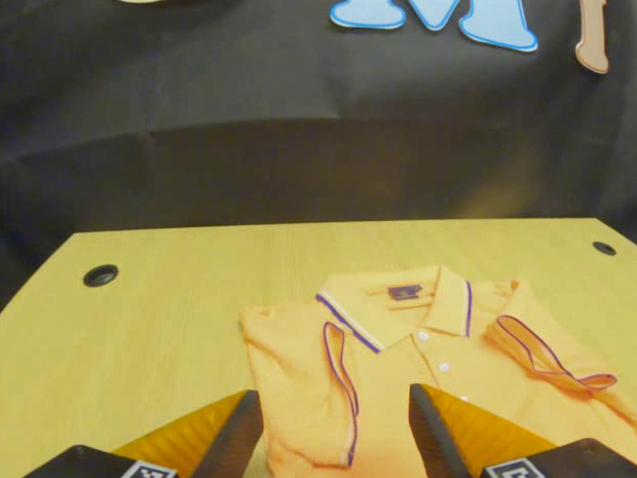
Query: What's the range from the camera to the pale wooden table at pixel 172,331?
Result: 0.307 meters or so.
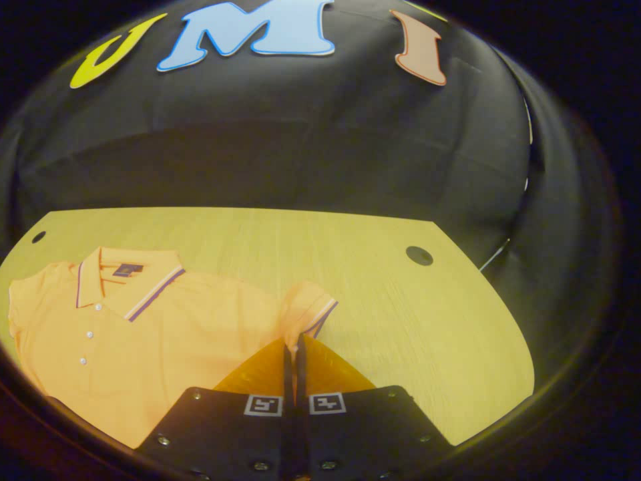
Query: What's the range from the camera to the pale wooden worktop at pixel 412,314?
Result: 0.218 meters or so.
